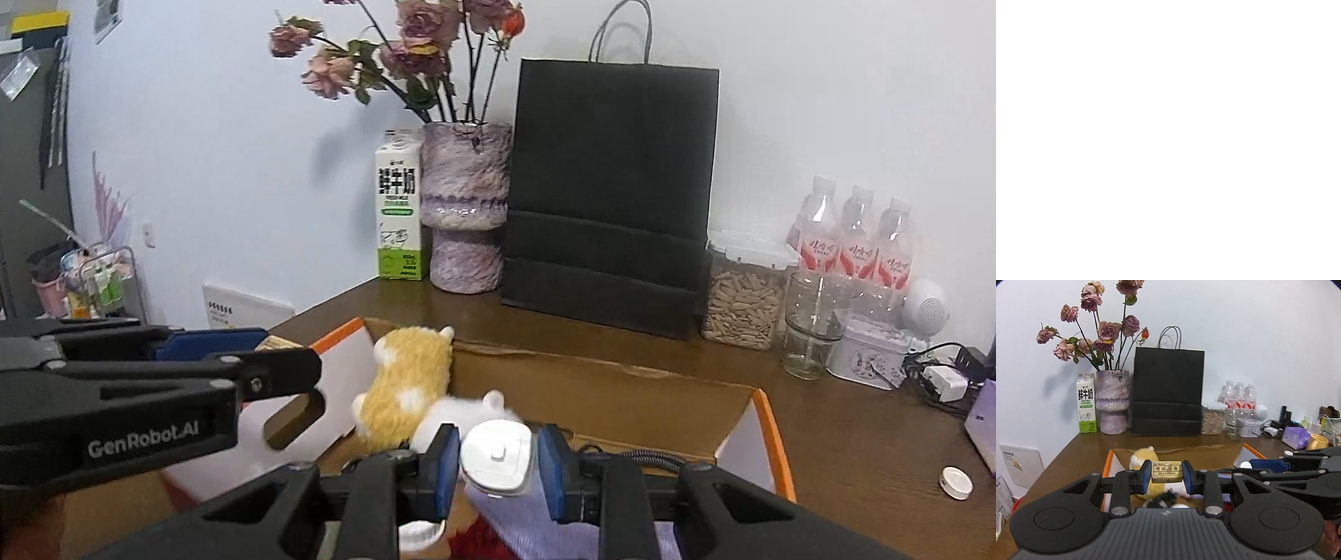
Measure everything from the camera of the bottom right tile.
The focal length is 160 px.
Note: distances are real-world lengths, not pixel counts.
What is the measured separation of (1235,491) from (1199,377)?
0.528m

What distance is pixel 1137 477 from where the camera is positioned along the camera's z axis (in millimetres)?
105

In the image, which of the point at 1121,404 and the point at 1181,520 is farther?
the point at 1121,404

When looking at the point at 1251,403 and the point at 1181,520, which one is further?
the point at 1251,403

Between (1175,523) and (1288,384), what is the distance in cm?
101.7

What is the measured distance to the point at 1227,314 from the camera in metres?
0.592

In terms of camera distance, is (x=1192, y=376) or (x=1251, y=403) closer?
(x=1192, y=376)

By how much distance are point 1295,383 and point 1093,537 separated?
1.106 meters

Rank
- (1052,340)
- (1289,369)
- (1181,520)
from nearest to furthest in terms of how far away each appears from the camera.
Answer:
(1181,520), (1052,340), (1289,369)

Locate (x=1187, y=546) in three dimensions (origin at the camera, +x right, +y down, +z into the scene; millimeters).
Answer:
(6, 39, 40)

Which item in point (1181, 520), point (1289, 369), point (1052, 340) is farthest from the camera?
point (1289, 369)

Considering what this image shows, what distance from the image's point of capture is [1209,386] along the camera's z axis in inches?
27.35

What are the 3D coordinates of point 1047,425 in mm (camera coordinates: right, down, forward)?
(-613, 4, 659)

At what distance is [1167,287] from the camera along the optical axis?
53.0 centimetres

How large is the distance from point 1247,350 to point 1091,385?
28.34 inches

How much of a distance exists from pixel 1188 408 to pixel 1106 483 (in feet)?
1.722

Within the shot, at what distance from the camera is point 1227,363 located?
66.8 centimetres

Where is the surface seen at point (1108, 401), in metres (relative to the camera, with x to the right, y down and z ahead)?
(-0.207, -0.080, 0.545)

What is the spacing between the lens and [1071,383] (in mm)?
620

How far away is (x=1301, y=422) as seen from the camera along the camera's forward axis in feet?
2.561

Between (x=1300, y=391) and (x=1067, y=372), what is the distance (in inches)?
51.81

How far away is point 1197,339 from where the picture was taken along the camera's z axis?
62.4cm

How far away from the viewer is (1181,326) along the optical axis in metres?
0.599
